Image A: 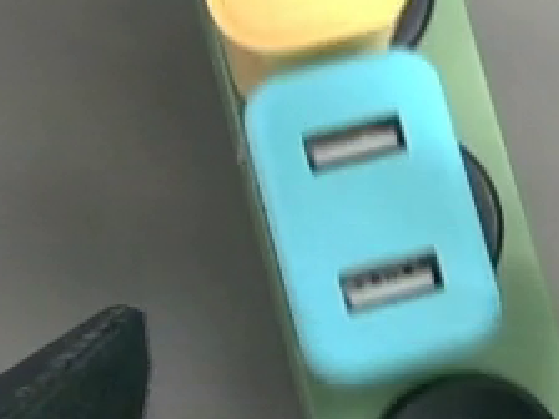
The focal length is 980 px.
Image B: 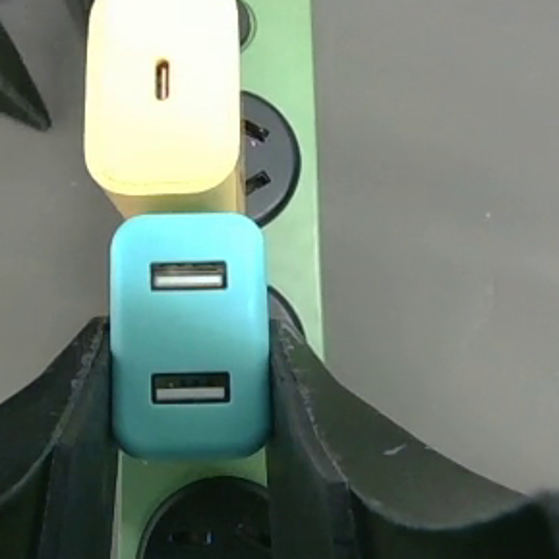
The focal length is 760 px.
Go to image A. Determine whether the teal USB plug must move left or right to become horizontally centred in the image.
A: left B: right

A

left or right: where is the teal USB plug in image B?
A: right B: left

B

